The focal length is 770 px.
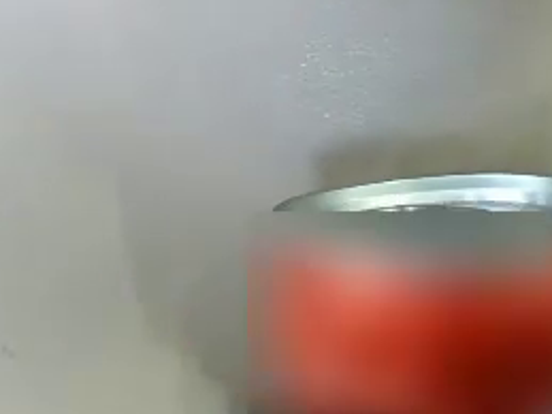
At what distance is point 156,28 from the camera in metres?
0.132

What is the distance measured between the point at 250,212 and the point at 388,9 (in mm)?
43

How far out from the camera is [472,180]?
0.124 m

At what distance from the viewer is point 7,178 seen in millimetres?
146

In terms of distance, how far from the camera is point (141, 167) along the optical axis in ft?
0.459

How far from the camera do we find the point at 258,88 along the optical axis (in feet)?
0.433

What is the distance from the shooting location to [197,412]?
15.2 cm

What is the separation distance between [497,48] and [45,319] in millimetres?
101

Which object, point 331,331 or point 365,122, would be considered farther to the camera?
point 365,122

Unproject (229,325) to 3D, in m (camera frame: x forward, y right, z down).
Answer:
(0.145, -0.009, 0.022)

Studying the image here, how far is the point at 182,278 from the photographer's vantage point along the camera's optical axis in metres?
0.144

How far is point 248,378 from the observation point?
0.147m

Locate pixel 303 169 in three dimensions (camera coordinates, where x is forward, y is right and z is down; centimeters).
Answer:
(13.4, 0.5, -0.6)

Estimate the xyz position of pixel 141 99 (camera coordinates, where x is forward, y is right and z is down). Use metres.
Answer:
(0.136, -0.024, -0.019)

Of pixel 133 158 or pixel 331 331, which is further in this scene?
pixel 133 158

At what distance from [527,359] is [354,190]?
5.0 cm

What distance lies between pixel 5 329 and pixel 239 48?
77 mm

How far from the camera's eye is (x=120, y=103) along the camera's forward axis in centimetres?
13.7

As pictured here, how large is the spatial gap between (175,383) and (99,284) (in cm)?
2.5

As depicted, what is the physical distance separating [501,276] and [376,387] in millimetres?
20
